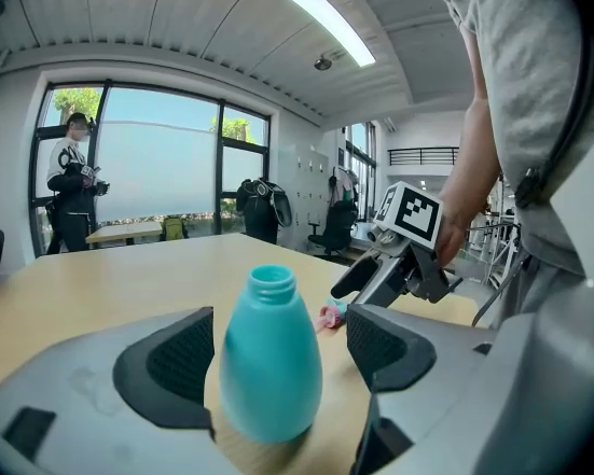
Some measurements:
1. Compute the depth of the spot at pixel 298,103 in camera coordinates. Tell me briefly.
The camera is 2.51 m from the spot at pixel 298,103.
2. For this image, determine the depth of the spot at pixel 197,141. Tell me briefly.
Close to 1.88 m.
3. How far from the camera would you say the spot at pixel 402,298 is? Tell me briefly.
Somewhere near 0.32 m.
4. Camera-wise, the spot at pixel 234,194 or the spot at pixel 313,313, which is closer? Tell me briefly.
It's the spot at pixel 313,313.
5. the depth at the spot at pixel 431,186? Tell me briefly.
I'd estimate 6.42 m.
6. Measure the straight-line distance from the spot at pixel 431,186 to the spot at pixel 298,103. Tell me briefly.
I'd say 7.49 m.
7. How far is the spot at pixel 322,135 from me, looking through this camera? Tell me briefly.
I'd estimate 3.31 m.
